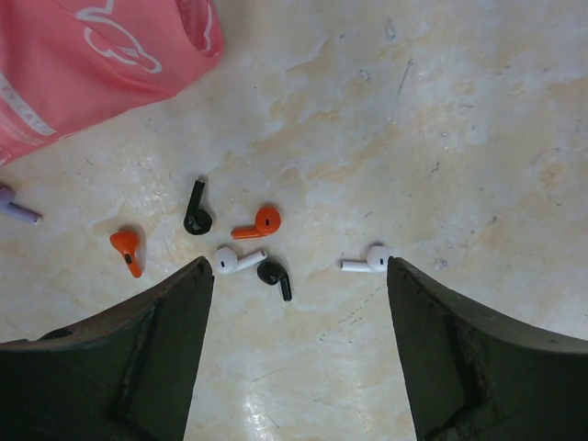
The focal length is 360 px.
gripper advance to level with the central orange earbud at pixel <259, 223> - 5 cm
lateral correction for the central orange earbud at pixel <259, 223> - left
